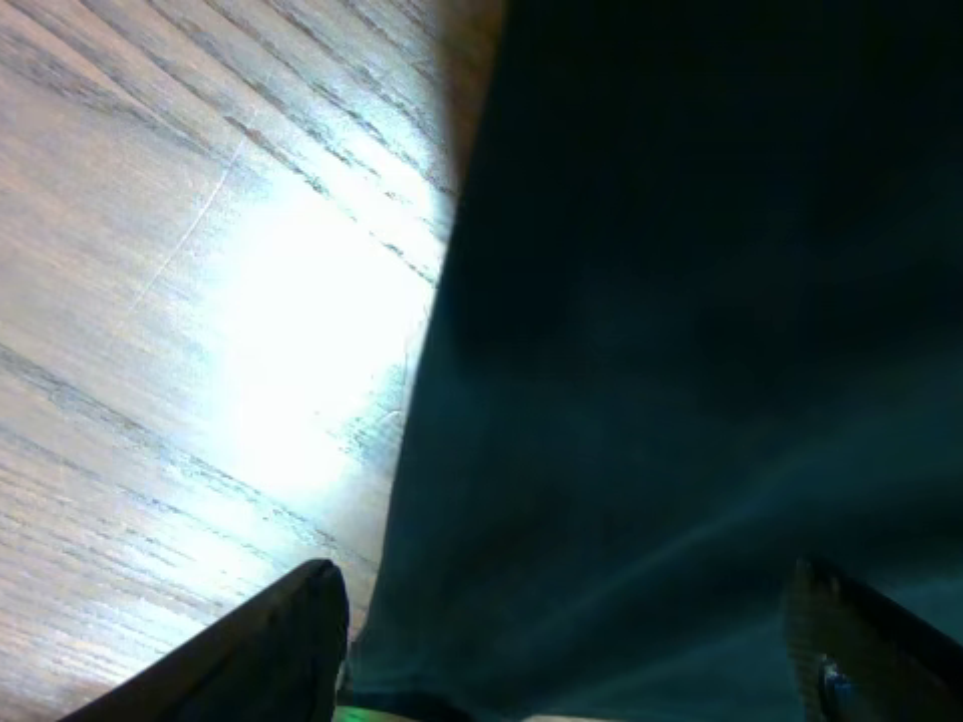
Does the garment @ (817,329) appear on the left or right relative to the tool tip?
right
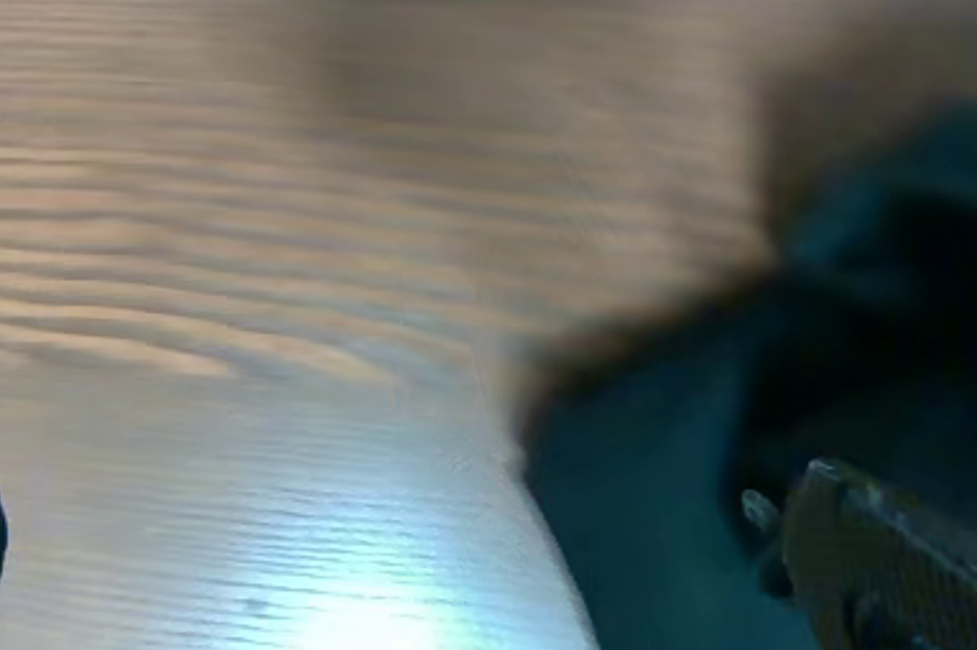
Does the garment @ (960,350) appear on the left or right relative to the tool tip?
right
